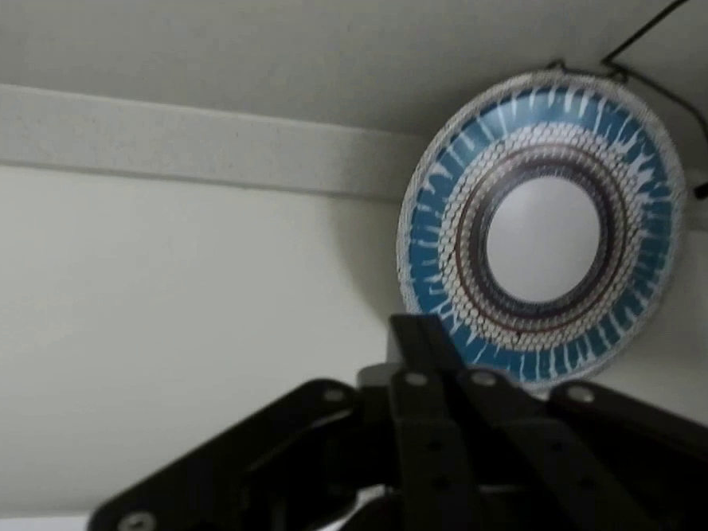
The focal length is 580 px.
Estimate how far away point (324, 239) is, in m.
0.70
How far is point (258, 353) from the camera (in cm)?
64.9
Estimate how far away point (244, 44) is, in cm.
59.9
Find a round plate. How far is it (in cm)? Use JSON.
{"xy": [544, 208], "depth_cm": 68.2}
